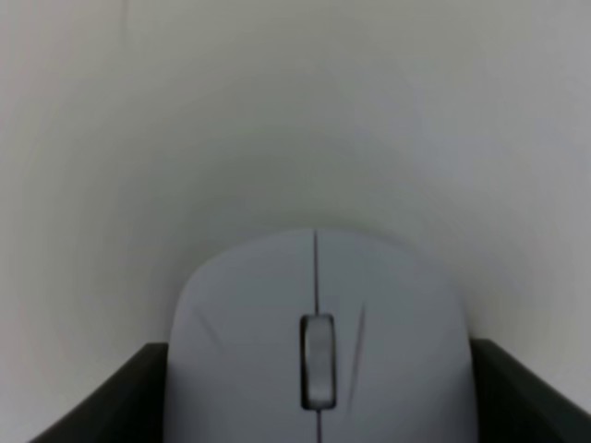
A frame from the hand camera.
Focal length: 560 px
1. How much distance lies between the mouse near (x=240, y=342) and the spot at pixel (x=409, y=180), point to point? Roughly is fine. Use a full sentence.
The distance separating the mouse near (x=240, y=342) and the spot at pixel (x=409, y=180) is roughly 44 millimeters.
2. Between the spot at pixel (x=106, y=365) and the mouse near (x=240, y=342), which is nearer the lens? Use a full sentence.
Depth-wise, of the mouse near (x=240, y=342) and the spot at pixel (x=106, y=365), the nearer is the mouse near (x=240, y=342).
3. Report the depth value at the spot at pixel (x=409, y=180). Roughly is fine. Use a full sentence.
The spot at pixel (x=409, y=180) is at a depth of 108 millimeters.
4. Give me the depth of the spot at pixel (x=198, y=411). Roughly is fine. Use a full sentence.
Along the camera's viewing axis, the spot at pixel (x=198, y=411) is 96 millimeters out.
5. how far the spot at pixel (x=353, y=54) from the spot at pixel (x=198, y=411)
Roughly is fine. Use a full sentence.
Going straight from the spot at pixel (x=353, y=54) to the spot at pixel (x=198, y=411) covers 68 millimeters.
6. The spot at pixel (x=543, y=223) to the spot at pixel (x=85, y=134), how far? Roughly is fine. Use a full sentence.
Measured in 3D, the distance from the spot at pixel (x=543, y=223) to the spot at pixel (x=85, y=134) is 90 millimeters.
